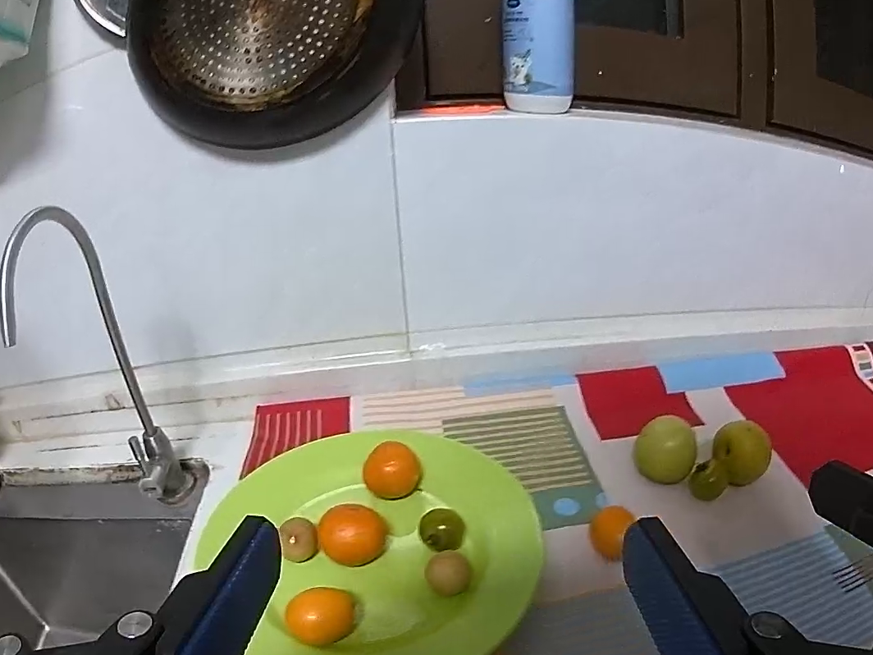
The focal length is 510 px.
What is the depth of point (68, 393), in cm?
41.7
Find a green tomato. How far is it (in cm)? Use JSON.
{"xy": [664, 446], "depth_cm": 33.8}
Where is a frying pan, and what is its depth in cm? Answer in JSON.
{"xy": [267, 57], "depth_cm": 27.3}
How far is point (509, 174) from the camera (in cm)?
38.1
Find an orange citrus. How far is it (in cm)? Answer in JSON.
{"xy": [349, 532], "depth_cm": 28.3}
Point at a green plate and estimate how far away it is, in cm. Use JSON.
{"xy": [413, 639], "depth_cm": 24.7}
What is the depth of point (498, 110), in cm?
37.8
